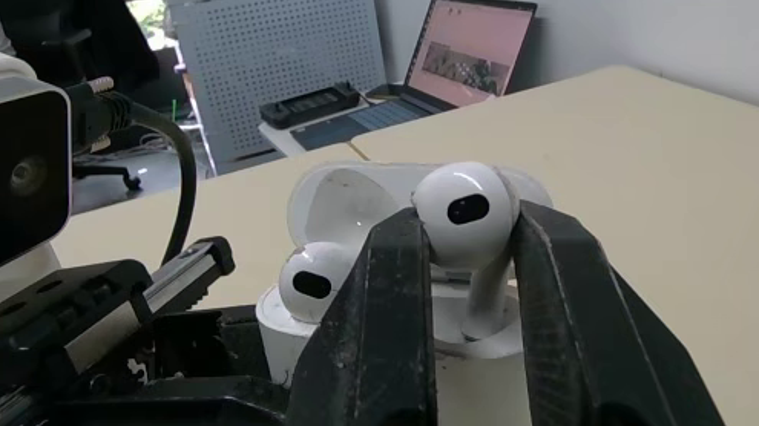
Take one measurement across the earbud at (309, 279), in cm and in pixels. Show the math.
Physical span ≈ 1.5 cm
Endpoints: (289, 313), (333, 243)
Span in pixels = sqrt((333 - 289)^2 + (313 - 243)^2) = 83 px
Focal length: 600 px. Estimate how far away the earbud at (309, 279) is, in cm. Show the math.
Distance from the camera = focal length * physical span / span in pixels = 600 * 1.5 / 83 = 10.8 cm
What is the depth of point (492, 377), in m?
0.100
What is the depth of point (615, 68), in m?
0.831
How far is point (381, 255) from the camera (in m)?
0.079
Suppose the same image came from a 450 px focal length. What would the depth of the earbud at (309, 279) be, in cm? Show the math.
Distance from the camera = focal length * physical span / span in pixels = 450 * 1.5 / 83 = 8.1 cm
